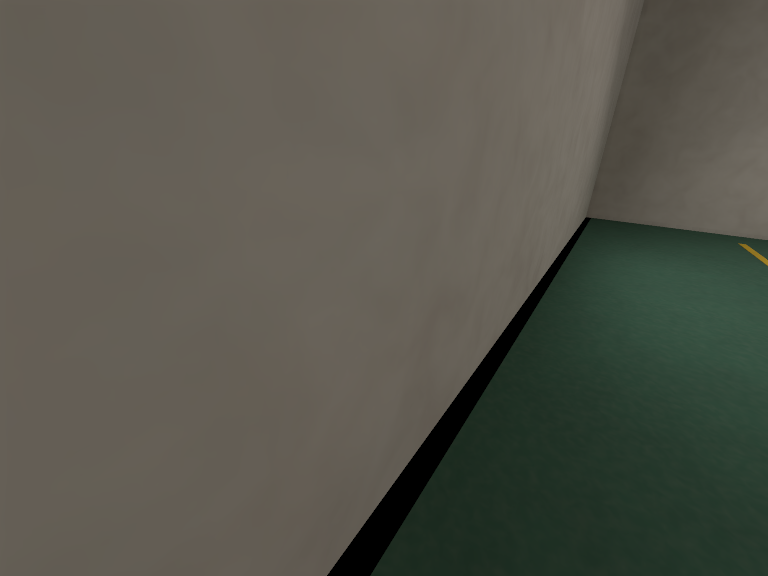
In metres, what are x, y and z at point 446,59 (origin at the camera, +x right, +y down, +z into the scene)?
(0.148, -0.540, 0.807)

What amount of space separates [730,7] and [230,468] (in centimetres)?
843.9

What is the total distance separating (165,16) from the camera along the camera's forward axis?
33.7cm

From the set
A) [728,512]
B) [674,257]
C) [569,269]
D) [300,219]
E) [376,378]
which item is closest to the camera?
[300,219]

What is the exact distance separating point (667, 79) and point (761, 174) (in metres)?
2.130

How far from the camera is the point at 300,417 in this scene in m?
0.679

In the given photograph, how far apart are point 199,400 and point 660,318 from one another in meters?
3.221

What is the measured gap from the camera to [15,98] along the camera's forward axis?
0.270 meters

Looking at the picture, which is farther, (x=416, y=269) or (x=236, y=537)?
(x=416, y=269)

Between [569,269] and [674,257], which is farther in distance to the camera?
[674,257]

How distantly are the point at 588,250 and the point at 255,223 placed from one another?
4.914 metres

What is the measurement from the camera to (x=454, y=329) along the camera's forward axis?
1.389 metres

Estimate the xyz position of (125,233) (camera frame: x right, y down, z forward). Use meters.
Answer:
(-0.268, -0.056, 0.354)

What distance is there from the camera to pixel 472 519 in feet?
3.697

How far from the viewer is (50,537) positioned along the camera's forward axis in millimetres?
366

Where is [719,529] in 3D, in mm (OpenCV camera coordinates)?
(1113, 801, 1134)

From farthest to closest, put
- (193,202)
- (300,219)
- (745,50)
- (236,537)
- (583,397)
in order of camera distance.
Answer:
(745,50)
(583,397)
(236,537)
(300,219)
(193,202)

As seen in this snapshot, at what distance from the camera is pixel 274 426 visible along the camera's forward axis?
62.1 centimetres

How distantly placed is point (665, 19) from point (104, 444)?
8430 millimetres

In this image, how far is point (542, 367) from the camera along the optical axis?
195.3 cm

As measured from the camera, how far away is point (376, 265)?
77.5 centimetres

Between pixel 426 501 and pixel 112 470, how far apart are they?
1043 millimetres

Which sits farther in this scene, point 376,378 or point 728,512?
point 728,512
